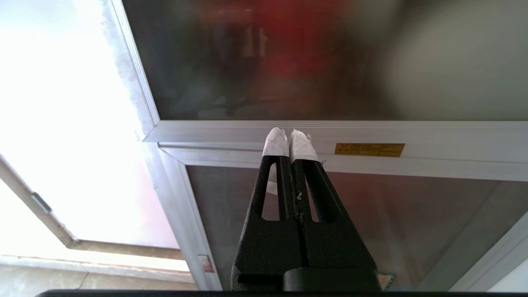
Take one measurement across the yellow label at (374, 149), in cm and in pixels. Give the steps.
Physical size: about 8.7 cm
Opposite edges: (335, 149), (402, 150)
Size in the image = sqrt((402 - 335)^2 + (150 - 149)^2) = 67 px
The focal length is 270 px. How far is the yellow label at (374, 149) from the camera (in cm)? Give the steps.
Depth = focal length * physical size / size in the image = 270 * 8.7 / 67 = 35.1 cm
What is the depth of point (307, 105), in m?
0.344
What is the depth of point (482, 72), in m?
0.294
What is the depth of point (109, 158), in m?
0.740
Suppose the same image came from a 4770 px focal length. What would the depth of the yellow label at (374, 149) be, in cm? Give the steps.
Depth = focal length * physical size / size in the image = 4770 * 8.7 / 67 = 619.4 cm
